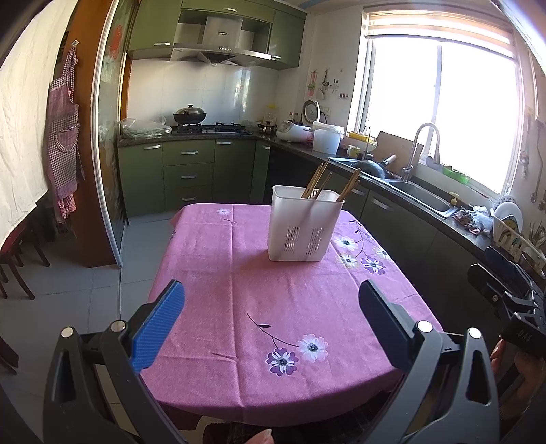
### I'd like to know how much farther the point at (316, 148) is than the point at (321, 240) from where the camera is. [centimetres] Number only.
102.3

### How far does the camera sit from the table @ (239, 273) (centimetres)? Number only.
42.1

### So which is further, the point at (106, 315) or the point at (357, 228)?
point at (106, 315)

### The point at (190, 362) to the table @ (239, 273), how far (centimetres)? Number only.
21.3

